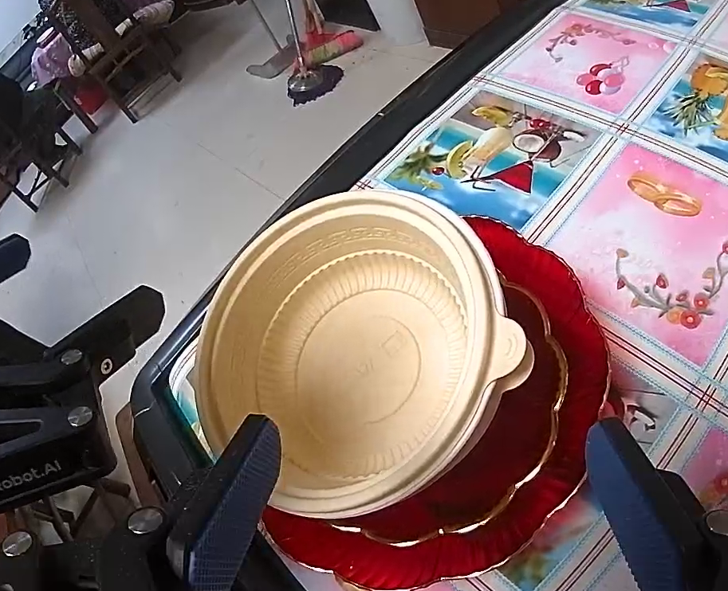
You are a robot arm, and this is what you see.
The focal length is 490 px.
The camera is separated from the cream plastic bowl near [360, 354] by 0.24 metres.
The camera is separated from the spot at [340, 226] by 0.24 metres.
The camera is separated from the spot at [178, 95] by 2.56 metres.
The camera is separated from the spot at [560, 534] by 0.20 metres.
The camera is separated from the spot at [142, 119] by 2.62 metres.
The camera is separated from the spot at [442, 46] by 1.73 metres.
